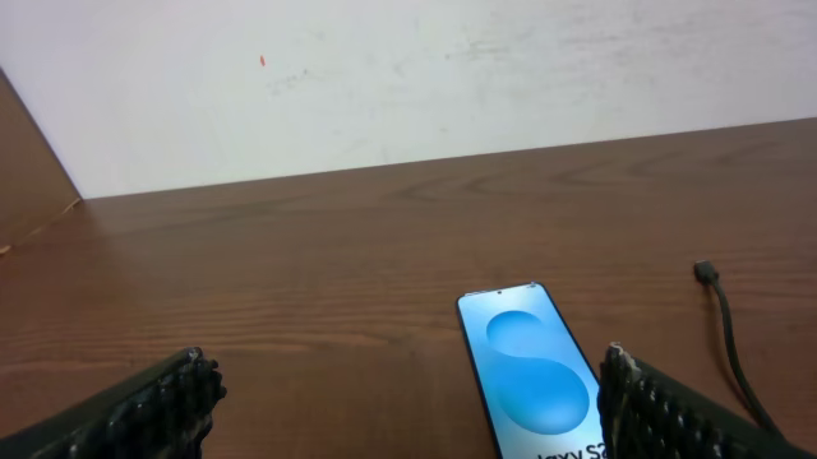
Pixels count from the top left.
1. The black plug sideways from the fingers: how far? Roughly is fine.
Seen from the wrist camera, the black plug is offset from the fingertips by 24 cm to the right.
2. Tell me the sideways distance I'd have to cover to line up with the phone. Roughly is fine.
For the fingers to line up with the phone, the hand should shift 8 cm to the right.
3. What's the camera's distance to the phone? Roughly is fine.
From the viewpoint of this photo, the phone is 26 cm away.
4. Along the direction of approach, how far does the black plug lie ahead of the tips? Roughly is fine.
In the gripper's forward direction, the gap from the tips to the black plug measures 22 cm.
5. To have my jaws aim straight at the phone, which way in my camera view: up or down?
In image space, the end effector points at the phone after moving down.
